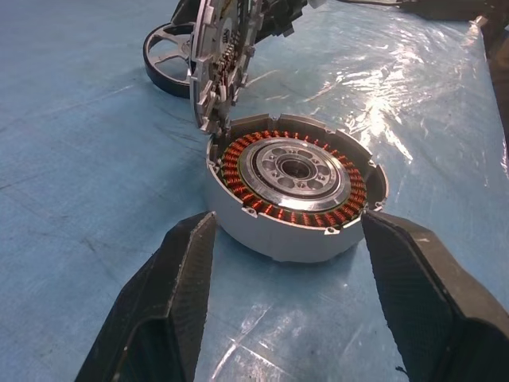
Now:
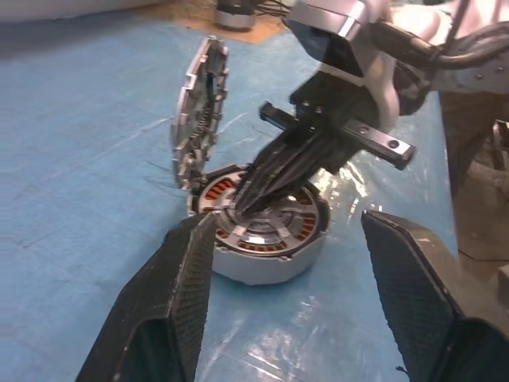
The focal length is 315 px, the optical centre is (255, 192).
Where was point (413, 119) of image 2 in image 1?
[464, 96]
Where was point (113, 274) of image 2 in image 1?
[105, 232]
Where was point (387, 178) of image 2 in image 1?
[441, 157]
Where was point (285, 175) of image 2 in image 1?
moved
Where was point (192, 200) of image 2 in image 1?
[211, 149]
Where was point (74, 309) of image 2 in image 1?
[50, 270]
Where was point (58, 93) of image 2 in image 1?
[65, 29]
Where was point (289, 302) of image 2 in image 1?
[326, 289]
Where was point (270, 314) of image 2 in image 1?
[302, 302]
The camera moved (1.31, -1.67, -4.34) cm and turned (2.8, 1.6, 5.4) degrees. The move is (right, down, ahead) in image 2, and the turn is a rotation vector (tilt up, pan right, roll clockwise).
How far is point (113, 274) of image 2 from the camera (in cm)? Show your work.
Same point in image 1: (105, 232)
Lens distortion: small
Corrected for the turn = (105, 232) rotated by (-2.8, -1.6, -5.4) degrees = (98, 263)
Parallax in x = 98 - 113 = -15 px
Pixels from centre = 98 - 255 = -157 px
Depth = (focal length × move right - pixels from centre × move ahead) / parallax = (315 × 1.31 - (-157) × (-4.34)) / (-15) = (412.65 - 681.38) / (-15) = -268.73 / (-15) = 17.9 cm
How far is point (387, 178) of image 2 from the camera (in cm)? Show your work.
Same point in image 1: (441, 157)
Lens distortion: small
Corrected for the turn = (441, 157) rotated by (-2.8, -1.6, -5.4) degrees = (425, 156)
Parallax in x = 425 - 387 = 38 px
Pixels from centre = 425 - 255 = 170 px
Depth = (focal length × move right - pixels from centre × move ahead) / parallax = (315 × 1.31 - 170 × (-4.34)) / 38 = (412.65 - (-737.8)) / 38 = 1150.45 / 38 = 30.3 cm
